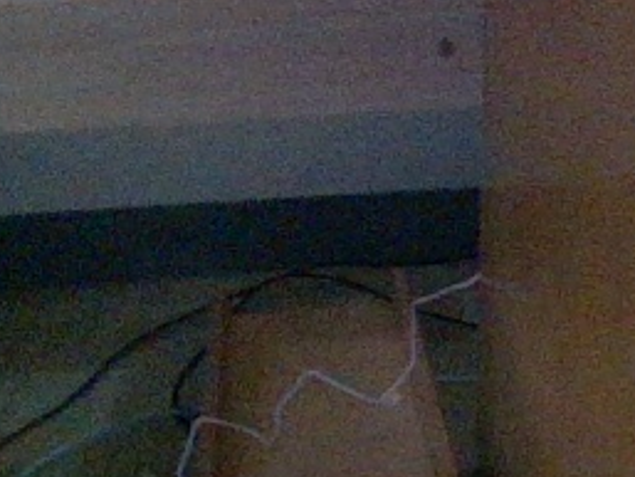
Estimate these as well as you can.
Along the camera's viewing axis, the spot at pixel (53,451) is 134.1 centimeters out.
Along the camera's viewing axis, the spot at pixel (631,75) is 41.7 centimeters out.
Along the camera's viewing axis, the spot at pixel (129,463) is 131.0 centimeters out.
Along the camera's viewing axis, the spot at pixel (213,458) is 117.8 centimeters out.
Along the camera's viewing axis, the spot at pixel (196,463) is 118.6 centimeters out.
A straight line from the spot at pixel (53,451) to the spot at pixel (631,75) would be 110.3 centimeters long.
